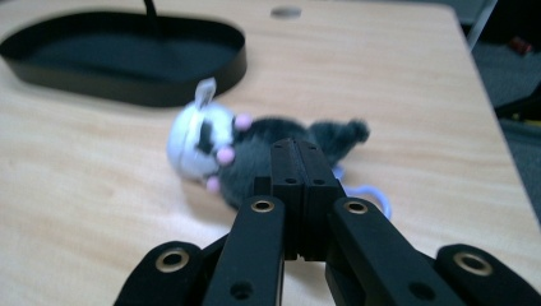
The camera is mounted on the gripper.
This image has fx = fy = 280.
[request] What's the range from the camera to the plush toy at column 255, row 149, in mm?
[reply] Somewhere near 157 millimeters.
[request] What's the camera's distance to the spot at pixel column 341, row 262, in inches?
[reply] It's about 2.8 inches away.
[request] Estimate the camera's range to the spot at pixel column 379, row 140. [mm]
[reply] That's 229 millimeters.
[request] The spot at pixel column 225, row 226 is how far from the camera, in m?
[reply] It's 0.178 meters away.
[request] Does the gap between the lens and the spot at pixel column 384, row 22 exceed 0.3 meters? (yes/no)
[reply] yes
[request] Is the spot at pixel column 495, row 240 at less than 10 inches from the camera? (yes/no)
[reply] yes
